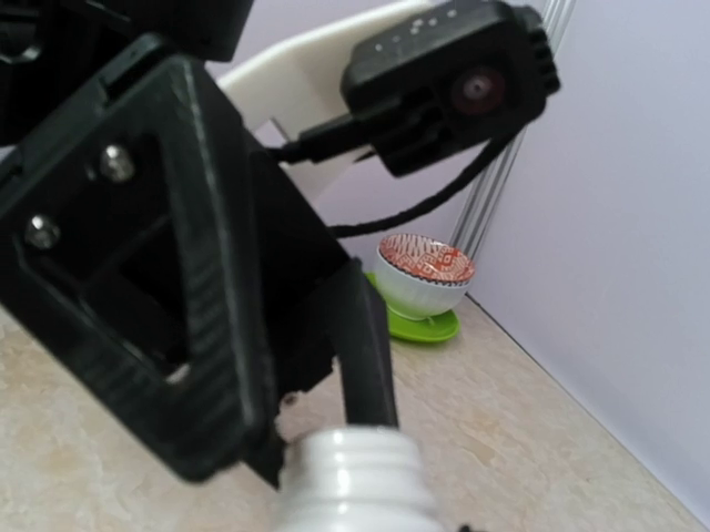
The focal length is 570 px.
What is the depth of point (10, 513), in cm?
28.1
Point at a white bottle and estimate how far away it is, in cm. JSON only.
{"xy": [351, 479], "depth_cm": 8.6}
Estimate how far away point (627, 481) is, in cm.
50.2
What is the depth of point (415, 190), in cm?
80.2
